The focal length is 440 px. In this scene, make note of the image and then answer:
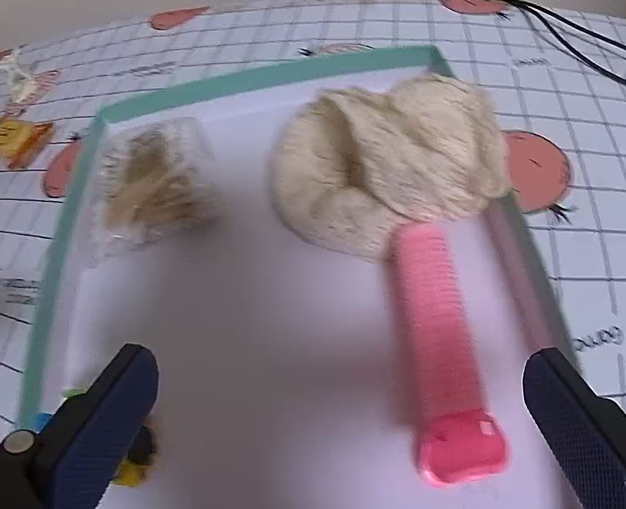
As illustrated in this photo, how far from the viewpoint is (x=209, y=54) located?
339 mm

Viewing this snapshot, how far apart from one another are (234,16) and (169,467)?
37.7 cm

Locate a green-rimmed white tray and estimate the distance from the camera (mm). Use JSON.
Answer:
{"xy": [70, 215], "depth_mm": 227}

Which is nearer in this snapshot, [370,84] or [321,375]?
[321,375]

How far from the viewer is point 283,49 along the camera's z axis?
32.4 centimetres

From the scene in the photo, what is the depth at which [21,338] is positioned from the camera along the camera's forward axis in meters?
0.216

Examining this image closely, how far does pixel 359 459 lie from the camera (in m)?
0.162

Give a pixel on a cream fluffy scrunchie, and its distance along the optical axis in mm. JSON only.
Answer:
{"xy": [386, 158], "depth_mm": 179}

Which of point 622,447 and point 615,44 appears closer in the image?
point 622,447

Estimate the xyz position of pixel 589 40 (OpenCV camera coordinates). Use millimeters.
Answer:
(232, -177, 286)

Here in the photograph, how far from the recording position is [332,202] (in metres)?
0.205

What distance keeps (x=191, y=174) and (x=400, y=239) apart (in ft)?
0.353

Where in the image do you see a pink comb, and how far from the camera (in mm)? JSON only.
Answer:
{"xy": [444, 359], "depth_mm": 153}

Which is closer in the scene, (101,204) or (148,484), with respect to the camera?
(148,484)

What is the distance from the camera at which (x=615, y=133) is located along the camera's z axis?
0.756 feet

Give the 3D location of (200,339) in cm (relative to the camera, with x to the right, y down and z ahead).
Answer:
(-5.2, 4.0, 19.9)

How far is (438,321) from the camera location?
0.530ft

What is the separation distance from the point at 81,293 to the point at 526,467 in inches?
9.23

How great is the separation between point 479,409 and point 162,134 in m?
0.202

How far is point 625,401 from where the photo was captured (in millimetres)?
152
